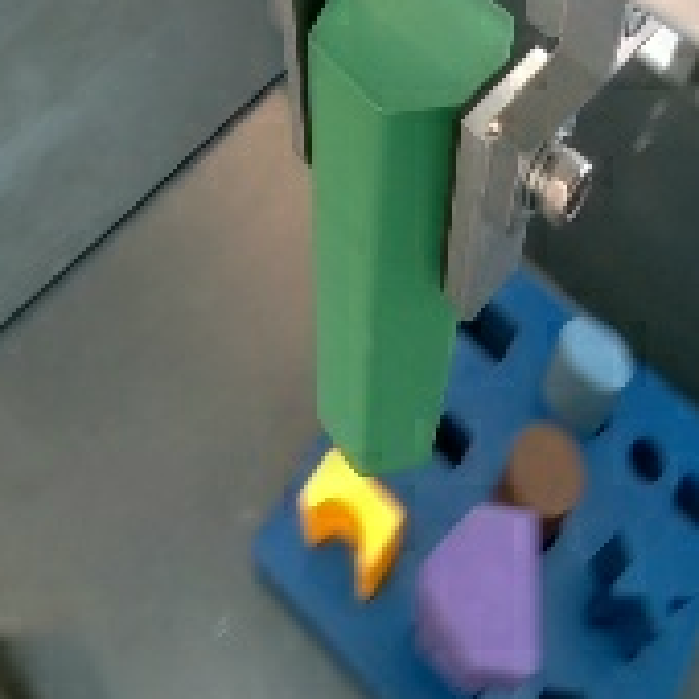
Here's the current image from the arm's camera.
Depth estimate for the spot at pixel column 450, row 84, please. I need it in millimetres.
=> ~117 millimetres.
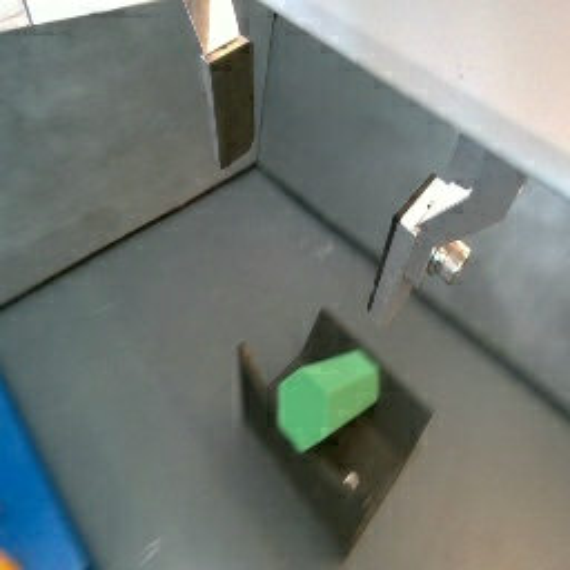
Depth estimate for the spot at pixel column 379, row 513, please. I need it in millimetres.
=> ~271 millimetres.
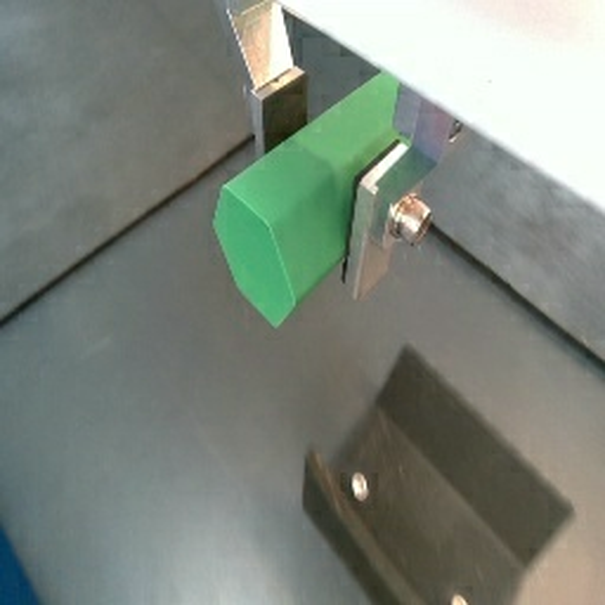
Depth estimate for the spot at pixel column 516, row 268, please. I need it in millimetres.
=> ~317 millimetres.
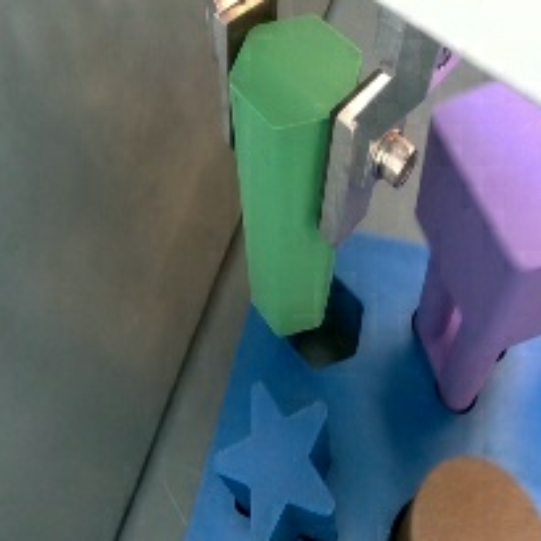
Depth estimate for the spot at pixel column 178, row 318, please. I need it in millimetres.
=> ~275 millimetres.
